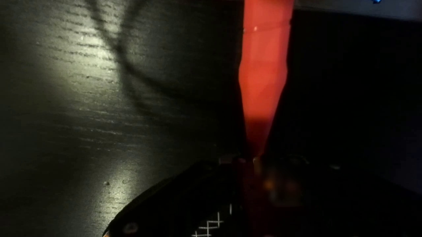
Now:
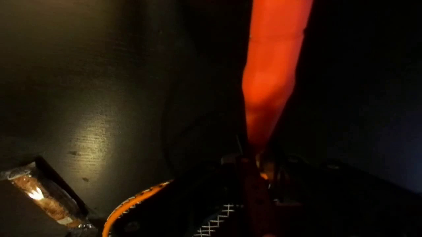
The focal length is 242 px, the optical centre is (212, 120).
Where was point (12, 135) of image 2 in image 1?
out of view
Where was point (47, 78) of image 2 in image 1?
out of view
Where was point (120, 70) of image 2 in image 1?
[65, 225]
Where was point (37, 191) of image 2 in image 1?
out of view
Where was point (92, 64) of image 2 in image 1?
[30, 220]
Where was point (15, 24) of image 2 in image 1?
out of view
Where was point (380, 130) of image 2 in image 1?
out of view
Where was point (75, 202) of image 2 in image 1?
out of view
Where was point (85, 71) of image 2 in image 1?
[22, 228]
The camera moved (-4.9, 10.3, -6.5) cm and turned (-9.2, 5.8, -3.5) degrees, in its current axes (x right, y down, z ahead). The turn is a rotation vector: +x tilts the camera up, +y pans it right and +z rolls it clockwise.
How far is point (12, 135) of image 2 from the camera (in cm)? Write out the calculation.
Match in image 1: out of view, so can't triangulate
Depth: about 30.4 cm
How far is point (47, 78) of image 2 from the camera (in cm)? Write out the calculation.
Match in image 1: out of view, so can't triangulate
Depth: about 26.8 cm
